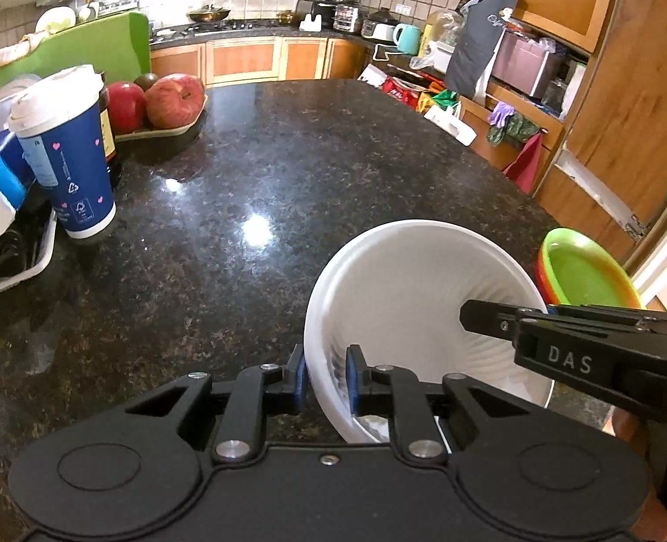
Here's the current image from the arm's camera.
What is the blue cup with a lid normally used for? Holding a hot drink.
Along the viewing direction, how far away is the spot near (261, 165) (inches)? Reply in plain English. Close to 13.9 in.
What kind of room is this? It is a kitchen with wooden cabinets.
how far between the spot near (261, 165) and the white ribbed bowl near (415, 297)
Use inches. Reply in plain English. I'd say 9.9 in.
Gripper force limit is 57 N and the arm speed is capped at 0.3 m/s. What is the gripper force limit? 57 N
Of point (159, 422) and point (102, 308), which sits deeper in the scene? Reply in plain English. Point (102, 308).
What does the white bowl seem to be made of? The white bowl seems to be made of plastic.
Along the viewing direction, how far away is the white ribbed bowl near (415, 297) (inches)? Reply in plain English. It's roughly 7.1 in from the lens.
